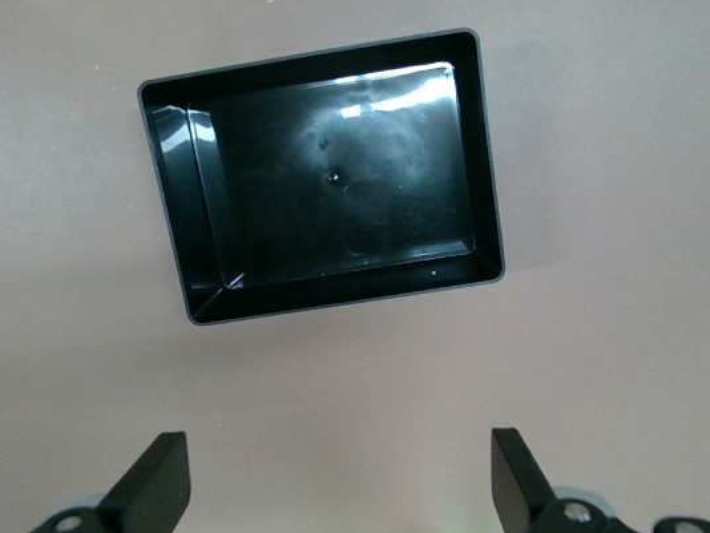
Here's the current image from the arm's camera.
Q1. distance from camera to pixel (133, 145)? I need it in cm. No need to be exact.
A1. about 59 cm

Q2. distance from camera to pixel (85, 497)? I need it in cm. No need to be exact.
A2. about 69 cm

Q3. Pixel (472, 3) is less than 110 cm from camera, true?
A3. yes

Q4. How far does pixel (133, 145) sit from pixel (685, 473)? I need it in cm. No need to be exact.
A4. about 78 cm

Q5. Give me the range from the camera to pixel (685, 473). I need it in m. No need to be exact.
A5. about 0.64 m

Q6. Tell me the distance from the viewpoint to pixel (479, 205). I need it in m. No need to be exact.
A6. about 0.55 m

